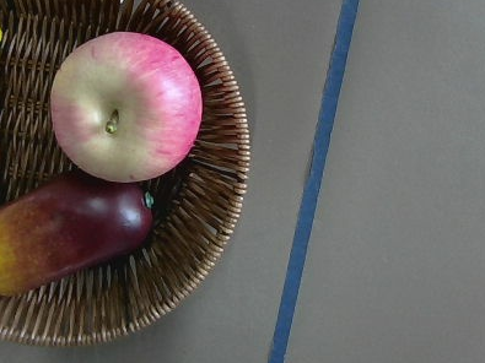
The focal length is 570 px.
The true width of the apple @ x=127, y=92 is 7.7cm.
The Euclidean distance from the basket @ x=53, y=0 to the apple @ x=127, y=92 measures 10.2cm.
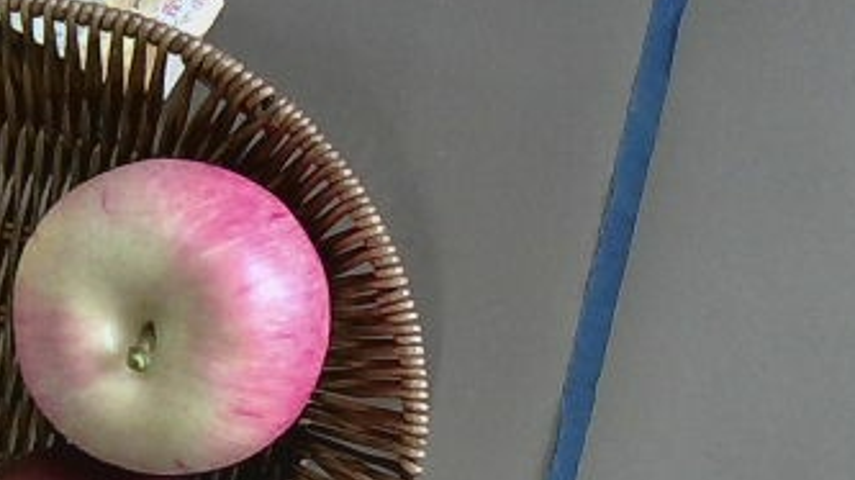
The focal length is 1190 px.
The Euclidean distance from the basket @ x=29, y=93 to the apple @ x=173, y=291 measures 10.0cm.
